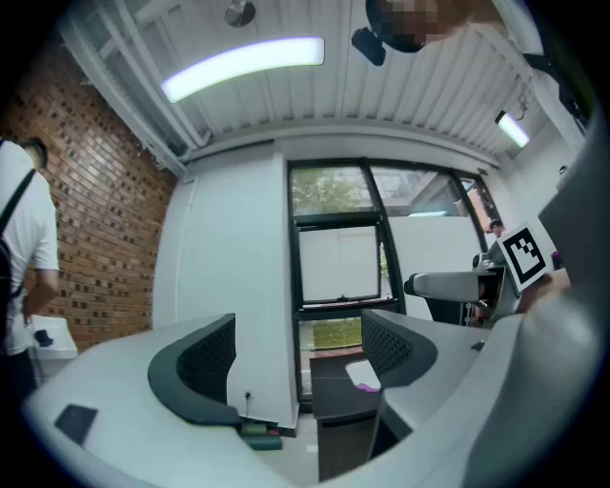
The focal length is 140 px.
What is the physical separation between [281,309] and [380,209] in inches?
51.97

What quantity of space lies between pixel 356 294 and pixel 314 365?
71.0cm

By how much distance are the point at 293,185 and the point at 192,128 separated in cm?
123.8

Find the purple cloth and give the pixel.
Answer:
(364, 386)

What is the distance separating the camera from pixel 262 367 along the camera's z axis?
31.07 inches

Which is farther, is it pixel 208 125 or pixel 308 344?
pixel 208 125

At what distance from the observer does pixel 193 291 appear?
3.132 feet

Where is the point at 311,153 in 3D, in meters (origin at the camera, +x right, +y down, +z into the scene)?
(0.112, -1.046, 1.566)

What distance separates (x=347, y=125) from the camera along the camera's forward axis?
4.142 feet

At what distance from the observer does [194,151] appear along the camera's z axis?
1233 mm

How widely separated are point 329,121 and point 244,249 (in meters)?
1.57

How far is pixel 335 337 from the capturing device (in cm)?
104.4

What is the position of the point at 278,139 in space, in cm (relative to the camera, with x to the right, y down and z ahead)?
(-24.7, -109.2, 134.7)

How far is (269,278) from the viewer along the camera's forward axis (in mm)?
951

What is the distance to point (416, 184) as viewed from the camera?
5.038 ft

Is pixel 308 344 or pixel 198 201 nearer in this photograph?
pixel 308 344

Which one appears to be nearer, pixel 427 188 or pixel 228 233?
pixel 228 233

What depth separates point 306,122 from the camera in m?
1.28
